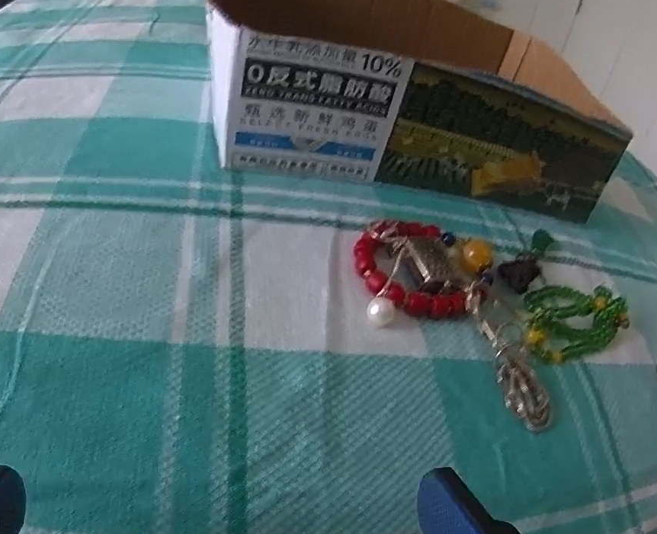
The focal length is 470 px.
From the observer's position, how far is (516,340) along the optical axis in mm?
206

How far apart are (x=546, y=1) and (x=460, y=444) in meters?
3.19

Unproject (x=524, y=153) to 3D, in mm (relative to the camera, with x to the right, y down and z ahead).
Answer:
(126, -73, 275)

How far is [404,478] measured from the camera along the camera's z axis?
0.15 metres

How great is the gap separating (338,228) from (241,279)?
0.212 feet

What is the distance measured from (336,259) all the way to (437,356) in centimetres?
6.4

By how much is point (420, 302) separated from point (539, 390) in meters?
0.07

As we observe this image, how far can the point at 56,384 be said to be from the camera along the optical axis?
5.21 inches

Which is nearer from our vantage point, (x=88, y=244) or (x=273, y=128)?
(x=88, y=244)

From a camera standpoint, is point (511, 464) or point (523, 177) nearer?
point (511, 464)

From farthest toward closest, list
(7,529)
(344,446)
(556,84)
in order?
(556,84), (344,446), (7,529)

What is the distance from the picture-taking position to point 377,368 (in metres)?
0.18

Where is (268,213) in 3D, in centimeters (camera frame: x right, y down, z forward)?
(-2.9, -2.6, 22.9)

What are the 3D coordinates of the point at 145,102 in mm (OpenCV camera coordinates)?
(-118, -116, 291)

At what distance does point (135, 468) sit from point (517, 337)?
6.80 inches

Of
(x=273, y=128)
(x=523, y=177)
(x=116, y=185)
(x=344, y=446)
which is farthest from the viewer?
(x=523, y=177)

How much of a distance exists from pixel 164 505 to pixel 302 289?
0.10 meters

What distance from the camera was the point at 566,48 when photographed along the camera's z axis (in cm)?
233.1

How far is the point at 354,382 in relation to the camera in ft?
0.55

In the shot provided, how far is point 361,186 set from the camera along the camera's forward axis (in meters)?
0.27

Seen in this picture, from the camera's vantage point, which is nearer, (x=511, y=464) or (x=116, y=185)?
(x=511, y=464)

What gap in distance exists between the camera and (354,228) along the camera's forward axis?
0.783 feet

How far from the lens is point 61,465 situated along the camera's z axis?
0.11 metres
